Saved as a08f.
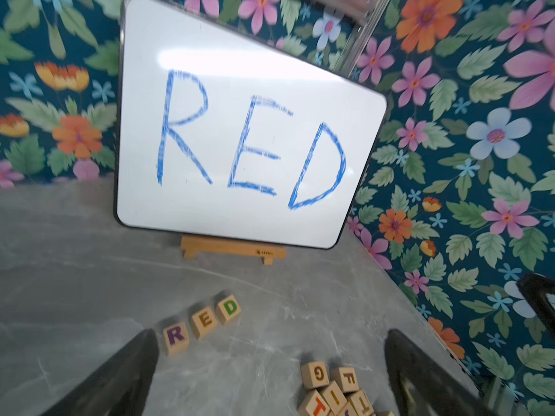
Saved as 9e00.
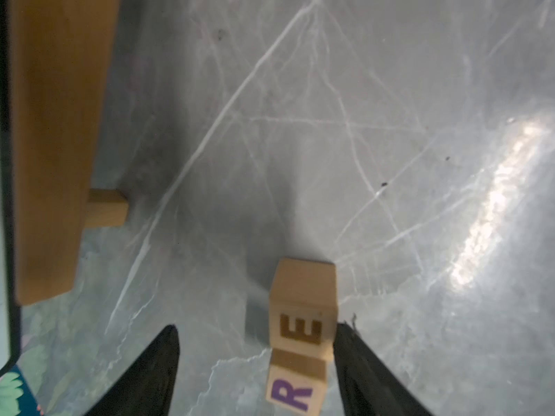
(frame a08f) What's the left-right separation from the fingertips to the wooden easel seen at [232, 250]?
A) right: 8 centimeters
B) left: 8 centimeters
B

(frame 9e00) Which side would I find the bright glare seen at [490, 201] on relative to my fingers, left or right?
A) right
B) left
A

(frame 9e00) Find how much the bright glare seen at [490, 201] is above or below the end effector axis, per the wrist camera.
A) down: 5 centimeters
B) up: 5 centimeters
B

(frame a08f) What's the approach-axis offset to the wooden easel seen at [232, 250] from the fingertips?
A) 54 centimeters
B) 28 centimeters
B

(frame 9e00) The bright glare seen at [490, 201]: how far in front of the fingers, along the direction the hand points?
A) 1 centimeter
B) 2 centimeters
B

